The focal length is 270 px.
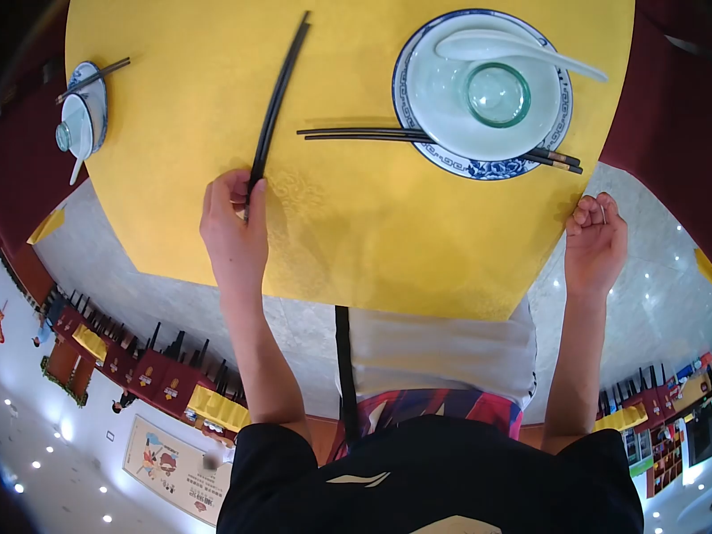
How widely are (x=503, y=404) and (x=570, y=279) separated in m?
0.274

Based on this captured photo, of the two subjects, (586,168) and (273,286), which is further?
(273,286)

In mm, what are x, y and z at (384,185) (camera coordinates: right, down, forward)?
(29, -85, 275)

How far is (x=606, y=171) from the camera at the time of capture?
30.15 inches

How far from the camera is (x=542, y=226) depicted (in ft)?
0.874

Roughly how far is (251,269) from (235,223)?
0.052 meters

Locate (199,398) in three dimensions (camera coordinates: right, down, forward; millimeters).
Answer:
(-1775, 1428, 2424)

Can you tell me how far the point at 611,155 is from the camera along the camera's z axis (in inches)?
14.95

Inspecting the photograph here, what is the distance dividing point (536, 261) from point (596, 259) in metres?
0.095

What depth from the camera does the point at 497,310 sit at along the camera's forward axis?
1.297 ft

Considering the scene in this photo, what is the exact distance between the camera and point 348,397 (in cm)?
47.2

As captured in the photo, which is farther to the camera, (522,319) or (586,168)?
(522,319)

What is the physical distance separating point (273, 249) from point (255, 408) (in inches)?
8.76

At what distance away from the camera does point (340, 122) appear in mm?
233

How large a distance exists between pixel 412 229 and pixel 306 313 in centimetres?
171.1

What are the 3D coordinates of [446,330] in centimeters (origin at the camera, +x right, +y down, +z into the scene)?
(16.7, 11.8, 47.6)

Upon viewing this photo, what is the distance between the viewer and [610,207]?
0.617 ft

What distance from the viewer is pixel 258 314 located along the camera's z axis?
29.3 centimetres

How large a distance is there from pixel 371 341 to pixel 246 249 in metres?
0.321

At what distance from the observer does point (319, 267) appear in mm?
388
